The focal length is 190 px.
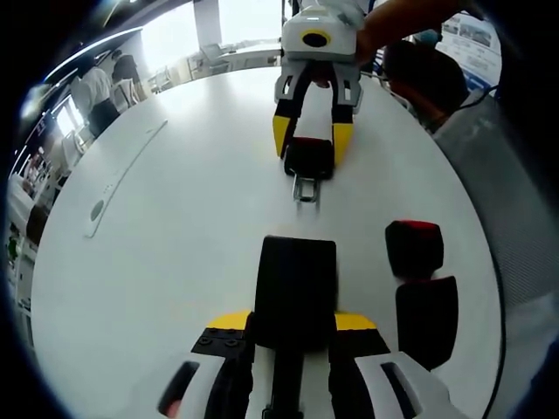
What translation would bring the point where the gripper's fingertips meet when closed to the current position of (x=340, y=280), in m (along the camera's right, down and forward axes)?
(0.037, -0.014, 0.020)

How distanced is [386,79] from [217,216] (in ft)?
3.52

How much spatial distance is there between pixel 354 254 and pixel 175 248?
160 millimetres

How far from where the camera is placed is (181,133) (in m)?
0.26

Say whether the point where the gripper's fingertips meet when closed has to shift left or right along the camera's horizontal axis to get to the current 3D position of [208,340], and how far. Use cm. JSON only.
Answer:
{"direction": "left", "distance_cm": 3.8}

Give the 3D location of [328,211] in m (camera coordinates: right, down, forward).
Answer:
(0.038, -0.011, 0.168)

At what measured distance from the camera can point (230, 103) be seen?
315mm

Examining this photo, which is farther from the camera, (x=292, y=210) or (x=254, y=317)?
(x=292, y=210)

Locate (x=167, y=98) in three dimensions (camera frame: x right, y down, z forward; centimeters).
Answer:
(-42.7, -44.2, 43.8)

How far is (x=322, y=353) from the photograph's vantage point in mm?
107

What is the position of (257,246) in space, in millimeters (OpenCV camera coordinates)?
(-26, 20, 152)

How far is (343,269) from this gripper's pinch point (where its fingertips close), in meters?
0.05

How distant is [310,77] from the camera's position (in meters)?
0.18

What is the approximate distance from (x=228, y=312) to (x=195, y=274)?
0.143 ft

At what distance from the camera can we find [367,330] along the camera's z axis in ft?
0.24

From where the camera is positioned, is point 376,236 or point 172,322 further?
point 376,236

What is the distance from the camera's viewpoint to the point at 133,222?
0.548 ft

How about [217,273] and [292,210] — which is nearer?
[217,273]

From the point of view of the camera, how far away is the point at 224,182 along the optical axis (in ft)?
0.62

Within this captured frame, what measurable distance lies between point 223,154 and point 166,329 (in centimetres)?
20.8

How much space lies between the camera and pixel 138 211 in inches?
6.89

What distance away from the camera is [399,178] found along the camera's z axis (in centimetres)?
19.2

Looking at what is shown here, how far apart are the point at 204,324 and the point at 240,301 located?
0.04m

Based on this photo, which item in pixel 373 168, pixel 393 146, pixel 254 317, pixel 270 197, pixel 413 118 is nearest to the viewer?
pixel 254 317

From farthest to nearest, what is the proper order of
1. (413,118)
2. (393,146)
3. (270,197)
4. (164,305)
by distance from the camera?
1. (413,118)
2. (393,146)
3. (270,197)
4. (164,305)

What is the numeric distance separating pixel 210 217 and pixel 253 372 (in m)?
0.14

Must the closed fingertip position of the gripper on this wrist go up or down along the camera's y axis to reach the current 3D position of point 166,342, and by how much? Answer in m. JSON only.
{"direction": "down", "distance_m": 0.041}
